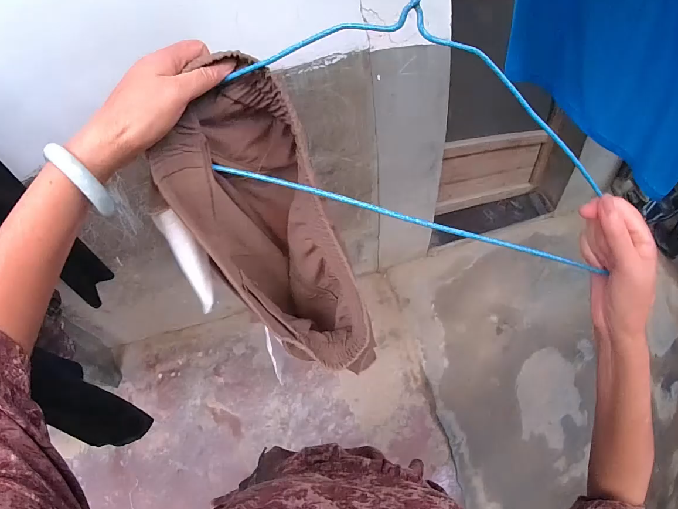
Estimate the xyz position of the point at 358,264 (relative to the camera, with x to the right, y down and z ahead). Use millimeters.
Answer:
(87, 43, 1588)

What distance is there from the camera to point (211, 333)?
4.982 ft

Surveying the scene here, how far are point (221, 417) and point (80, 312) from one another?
0.76 meters

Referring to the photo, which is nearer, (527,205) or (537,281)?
(537,281)

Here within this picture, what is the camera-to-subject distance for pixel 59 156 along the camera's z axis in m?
0.18

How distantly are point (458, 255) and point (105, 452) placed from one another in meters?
1.92

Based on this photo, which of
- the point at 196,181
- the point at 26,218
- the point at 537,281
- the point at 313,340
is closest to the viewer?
the point at 26,218

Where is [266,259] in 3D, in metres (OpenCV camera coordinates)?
(-0.085, 0.005, 0.417)

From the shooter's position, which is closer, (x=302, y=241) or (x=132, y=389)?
(x=302, y=241)

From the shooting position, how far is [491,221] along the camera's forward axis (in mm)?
1763

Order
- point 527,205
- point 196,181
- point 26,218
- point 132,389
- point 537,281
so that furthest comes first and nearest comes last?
1. point 527,205
2. point 537,281
3. point 132,389
4. point 196,181
5. point 26,218

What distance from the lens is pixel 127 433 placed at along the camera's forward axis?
528 mm

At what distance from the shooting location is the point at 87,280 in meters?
0.65

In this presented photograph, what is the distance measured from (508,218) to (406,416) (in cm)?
114.3

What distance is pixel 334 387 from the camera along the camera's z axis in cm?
139.6

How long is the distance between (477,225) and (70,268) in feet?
5.68

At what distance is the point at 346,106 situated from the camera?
3.135ft

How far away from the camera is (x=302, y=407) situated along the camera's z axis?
1.36m

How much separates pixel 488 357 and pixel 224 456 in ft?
3.95

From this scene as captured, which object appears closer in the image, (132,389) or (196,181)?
(196,181)

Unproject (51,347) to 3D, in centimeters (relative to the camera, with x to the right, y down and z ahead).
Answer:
(-75.1, 23.1, 70.0)

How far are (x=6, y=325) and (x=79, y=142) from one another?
0.469 ft

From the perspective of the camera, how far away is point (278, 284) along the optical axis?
0.47m
